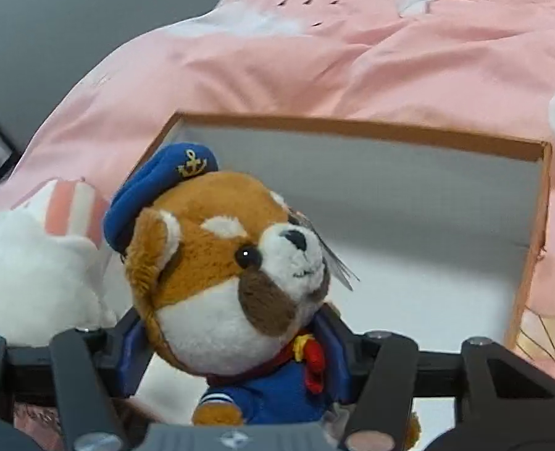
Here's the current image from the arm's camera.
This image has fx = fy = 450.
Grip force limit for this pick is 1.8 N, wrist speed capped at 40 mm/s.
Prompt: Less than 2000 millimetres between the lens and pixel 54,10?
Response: yes

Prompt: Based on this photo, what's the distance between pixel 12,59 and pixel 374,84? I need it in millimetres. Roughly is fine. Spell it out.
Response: one thousand one hundred sixty-eight millimetres

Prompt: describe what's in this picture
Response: A brown and white red-panda plush in a blue sailor outfit sits between the gripper fingers, in front of a shallow white box with brown edges on pink bedding, with part of a white plush at the left.

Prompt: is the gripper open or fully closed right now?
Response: Partly open, around the plush

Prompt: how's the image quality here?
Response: It's a little soft and low-res, but the lighting is fine and the main subject is clear.

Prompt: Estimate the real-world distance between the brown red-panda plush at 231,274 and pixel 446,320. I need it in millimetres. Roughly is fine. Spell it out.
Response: two hundred forty-six millimetres

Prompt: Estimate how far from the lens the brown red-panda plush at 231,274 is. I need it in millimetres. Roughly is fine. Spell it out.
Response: one hundred three millimetres

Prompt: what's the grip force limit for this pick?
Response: 1.8 N

